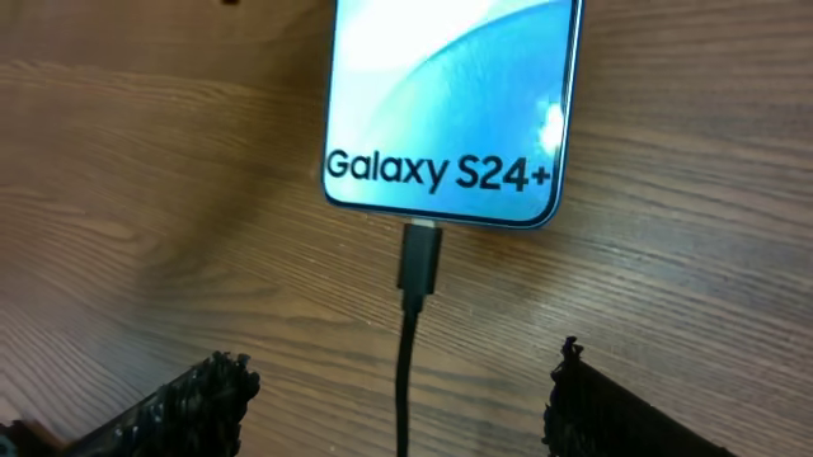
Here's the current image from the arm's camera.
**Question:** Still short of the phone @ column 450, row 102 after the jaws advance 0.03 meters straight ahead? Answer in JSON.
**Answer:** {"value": true}

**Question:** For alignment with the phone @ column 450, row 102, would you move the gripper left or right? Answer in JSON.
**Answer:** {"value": "right"}

